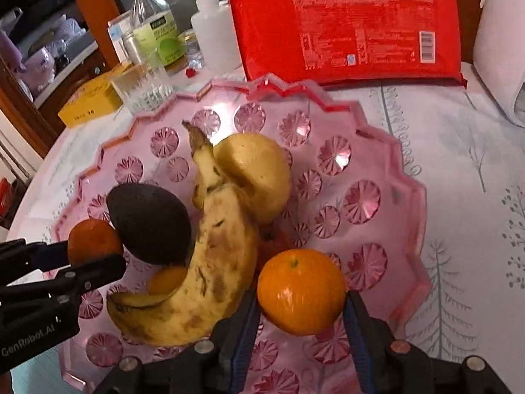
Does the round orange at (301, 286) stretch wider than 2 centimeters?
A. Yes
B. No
A. Yes

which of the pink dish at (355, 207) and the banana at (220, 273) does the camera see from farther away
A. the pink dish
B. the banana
A. the pink dish

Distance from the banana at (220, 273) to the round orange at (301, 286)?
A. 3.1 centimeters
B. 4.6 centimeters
B. 4.6 centimeters

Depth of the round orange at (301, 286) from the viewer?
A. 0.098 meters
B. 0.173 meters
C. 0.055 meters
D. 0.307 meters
A. 0.098 meters

